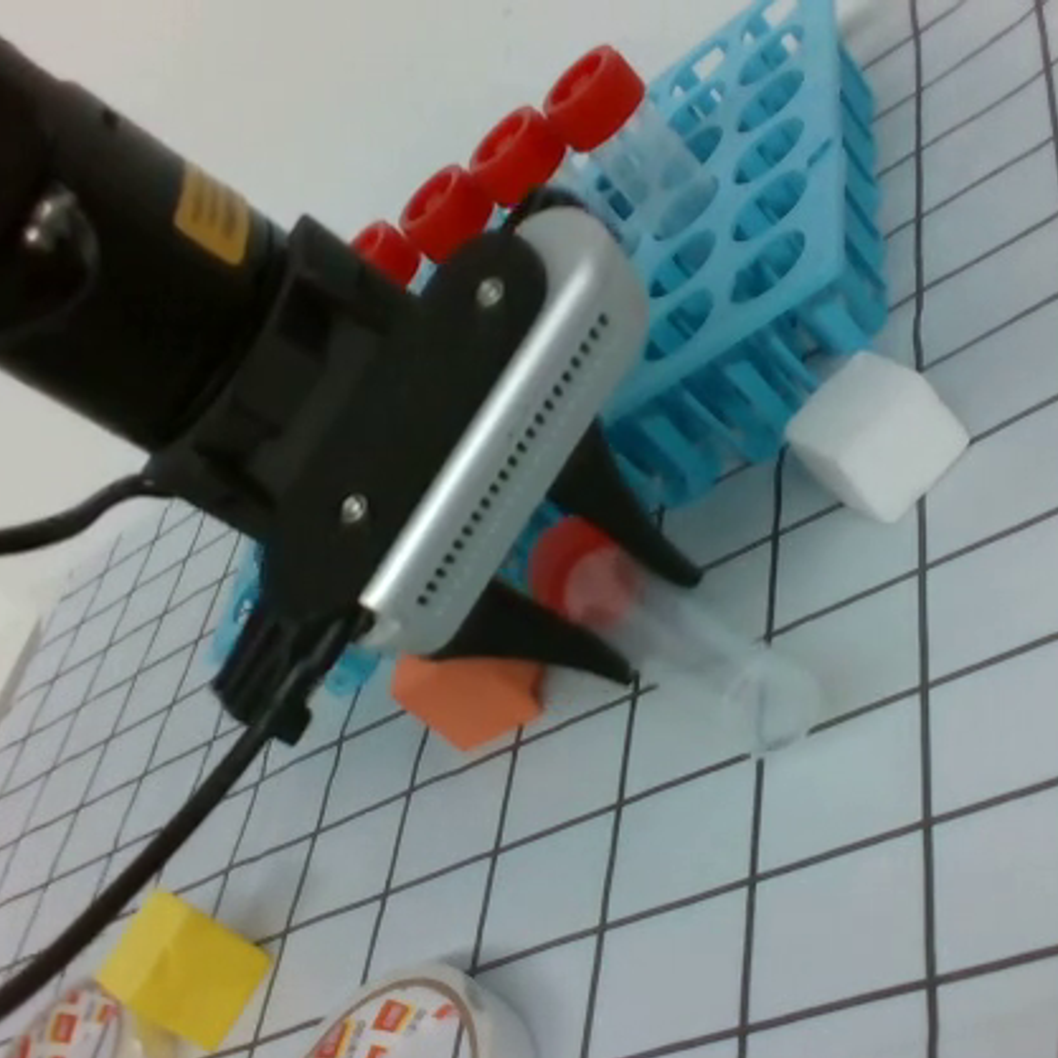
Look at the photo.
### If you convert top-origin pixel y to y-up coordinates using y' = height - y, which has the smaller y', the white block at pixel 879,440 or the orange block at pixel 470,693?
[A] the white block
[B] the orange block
B

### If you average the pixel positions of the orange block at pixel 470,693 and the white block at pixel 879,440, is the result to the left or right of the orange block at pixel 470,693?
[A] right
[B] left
A

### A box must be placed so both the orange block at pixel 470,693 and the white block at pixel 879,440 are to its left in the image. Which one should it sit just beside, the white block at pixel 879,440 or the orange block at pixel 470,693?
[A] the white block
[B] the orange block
A

